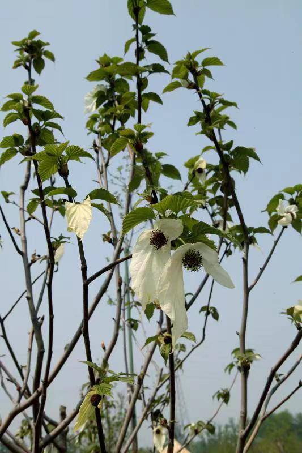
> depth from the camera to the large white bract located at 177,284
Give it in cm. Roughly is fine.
Looks like 85 cm.
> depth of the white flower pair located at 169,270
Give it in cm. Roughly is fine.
Looks like 85 cm.
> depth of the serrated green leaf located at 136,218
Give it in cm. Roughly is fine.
Looks like 89 cm.
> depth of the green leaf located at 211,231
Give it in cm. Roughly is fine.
Looks like 85 cm.
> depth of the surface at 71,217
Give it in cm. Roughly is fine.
Looks like 87 cm.
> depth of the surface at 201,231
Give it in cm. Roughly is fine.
Looks like 86 cm.
